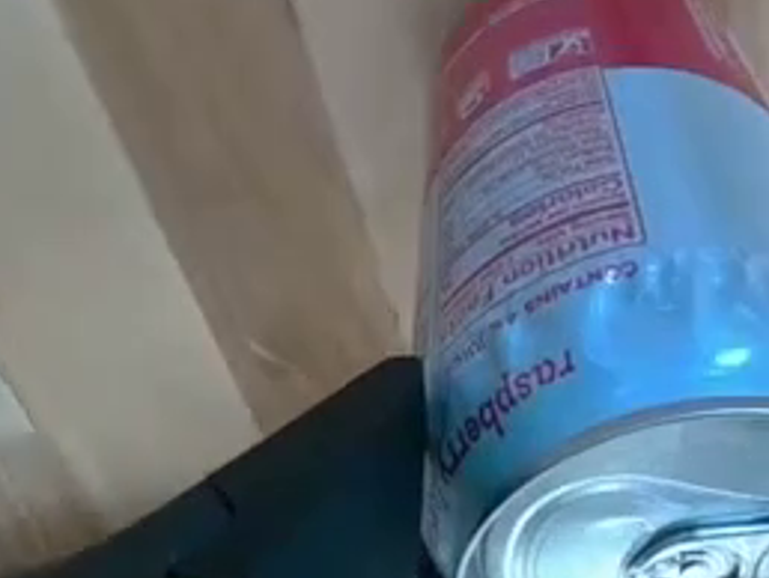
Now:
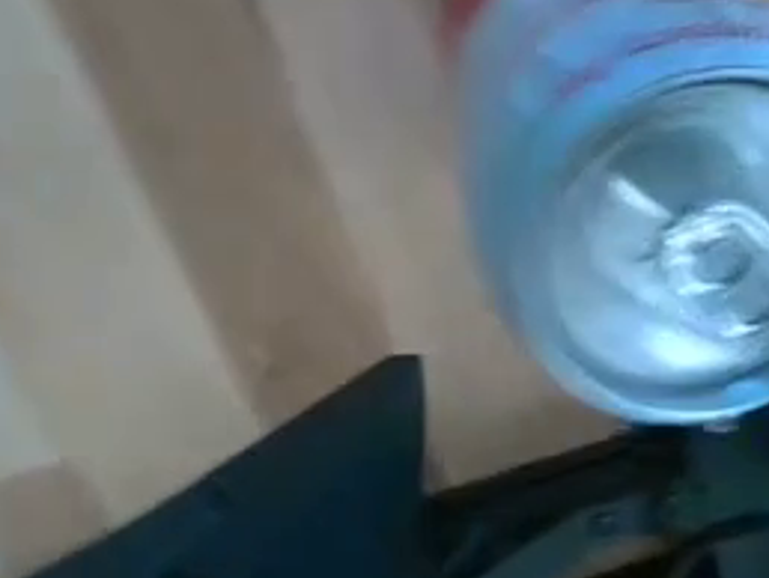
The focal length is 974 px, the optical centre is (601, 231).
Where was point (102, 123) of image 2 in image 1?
[93, 97]
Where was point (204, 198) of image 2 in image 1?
[206, 187]
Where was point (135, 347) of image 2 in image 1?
[123, 331]
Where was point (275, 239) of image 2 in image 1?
[285, 237]
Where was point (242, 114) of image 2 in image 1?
[256, 101]
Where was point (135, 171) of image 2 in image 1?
[129, 152]
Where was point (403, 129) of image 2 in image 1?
hidden
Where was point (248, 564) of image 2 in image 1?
on the gripper
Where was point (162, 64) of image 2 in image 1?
[165, 38]
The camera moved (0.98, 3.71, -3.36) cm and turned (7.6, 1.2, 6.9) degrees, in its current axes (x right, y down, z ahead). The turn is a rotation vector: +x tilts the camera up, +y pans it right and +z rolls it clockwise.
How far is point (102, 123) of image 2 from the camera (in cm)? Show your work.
Same point in image 1: (93, 97)
Lens distortion: small
Without the rotation = (93, 97) rotated by (-7.6, -1.2, -6.9) degrees = (65, 289)
Parallax in y = 289 - 123 = 166 px
Pixels from centre = 289 - 231 = 58 px
Depth = (focal length * move down - pixels from centre * move ahead) / parallax = (974 * 3.71 - 58 * (-3.36)) / 166 = (3613.54 - (-194.88)) / 166 = 3808.42 / 166 = 22.9 cm
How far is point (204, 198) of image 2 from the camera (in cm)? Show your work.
Same point in image 1: (206, 187)
Lens distortion: small
Without the rotation = (206, 187) rotated by (-7.6, -1.2, -6.9) degrees = (185, 366)
Parallax in y = 366 - 198 = 168 px
Pixels from centre = 366 - 231 = 135 px
Depth = (focal length * move down - pixels from centre * move ahead) / parallax = (974 * 3.71 - 135 * (-3.36)) / 168 = (3613.54 - (-453.6)) / 168 = 4067.14 / 168 = 24.2 cm
